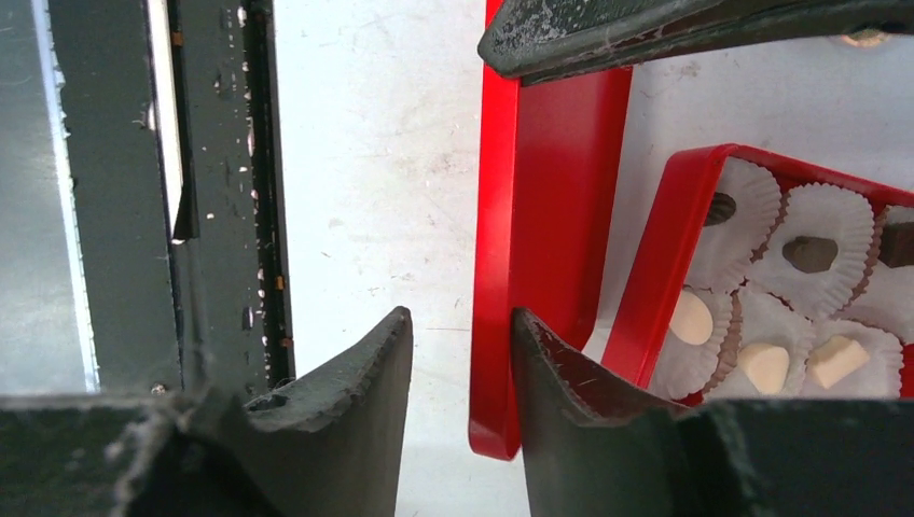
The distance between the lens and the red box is 11 inches.
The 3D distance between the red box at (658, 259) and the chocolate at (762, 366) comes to 4 inches.
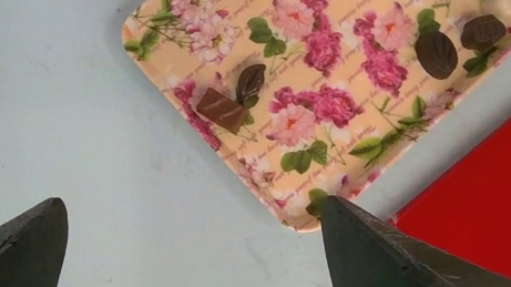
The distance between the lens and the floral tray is 14 inches.
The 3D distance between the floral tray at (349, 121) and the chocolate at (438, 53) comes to 3 inches.
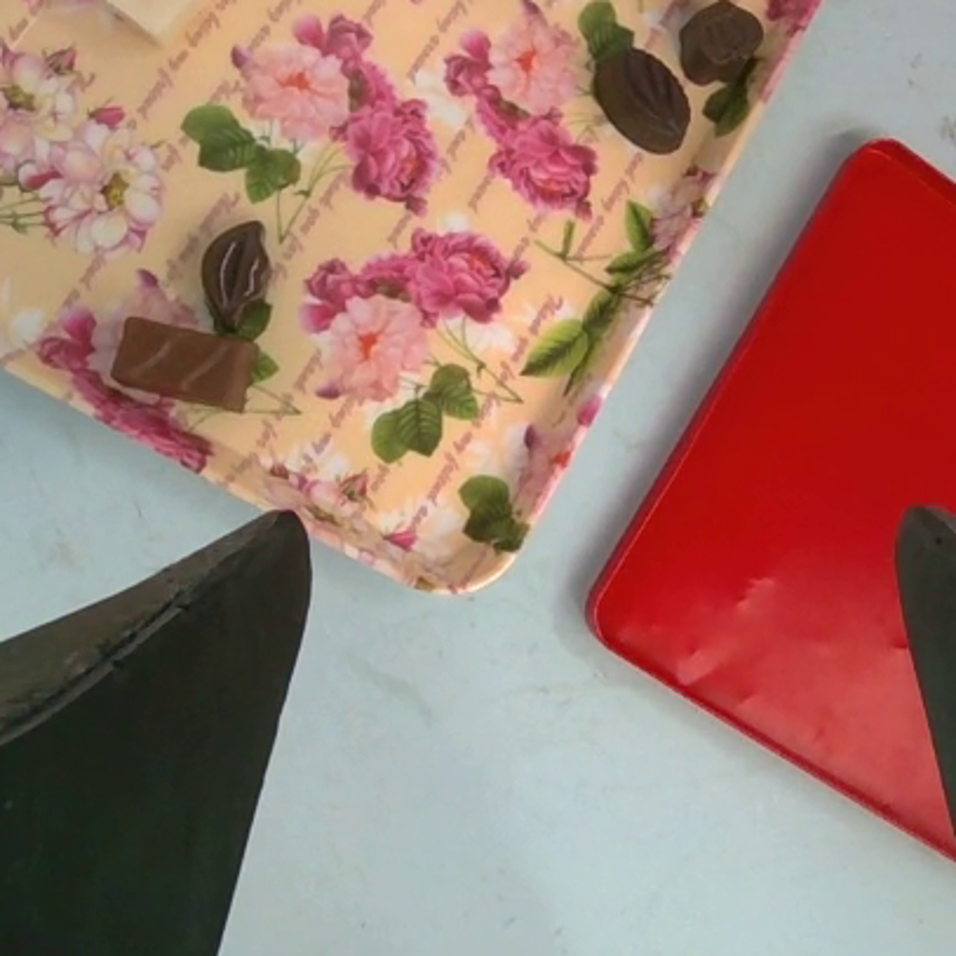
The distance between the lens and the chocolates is 13 inches.
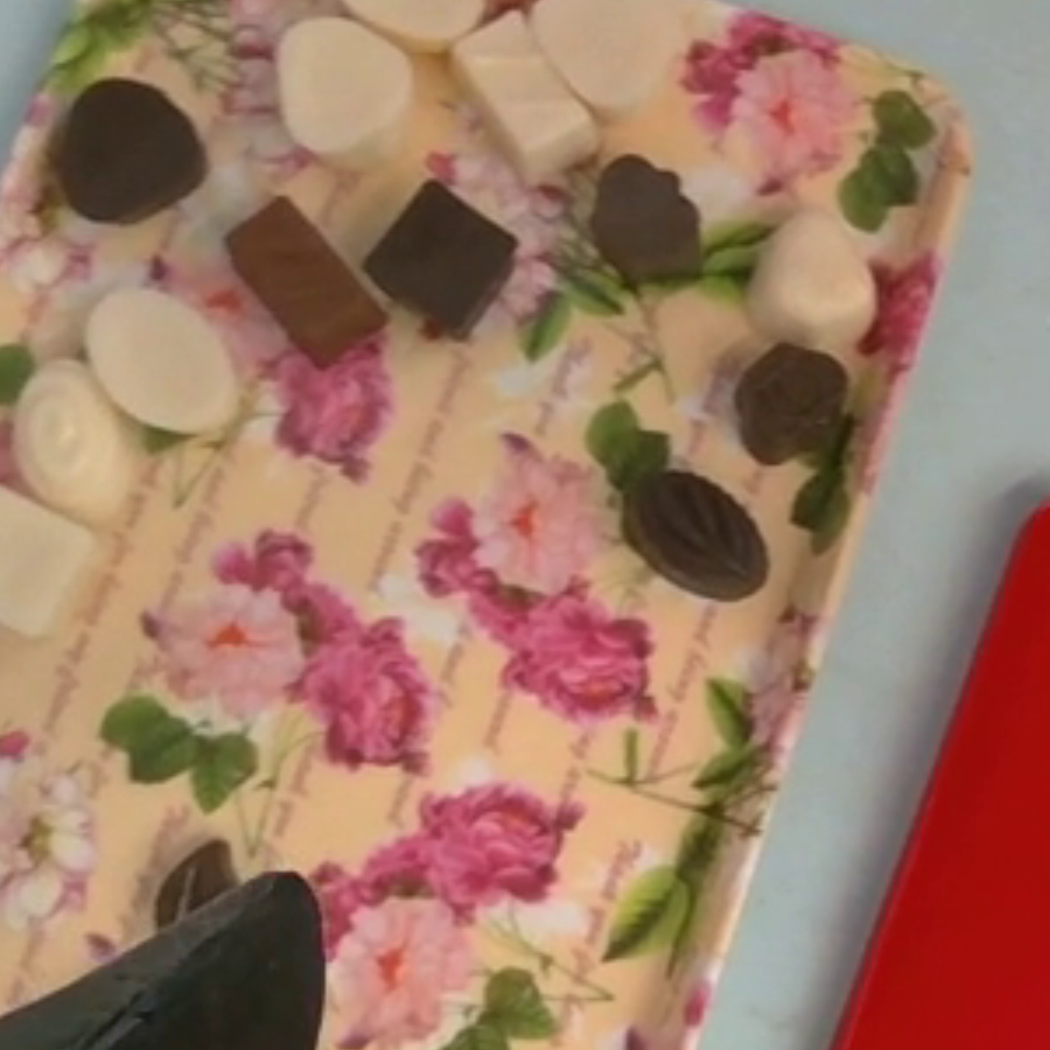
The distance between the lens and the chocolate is 13 inches.
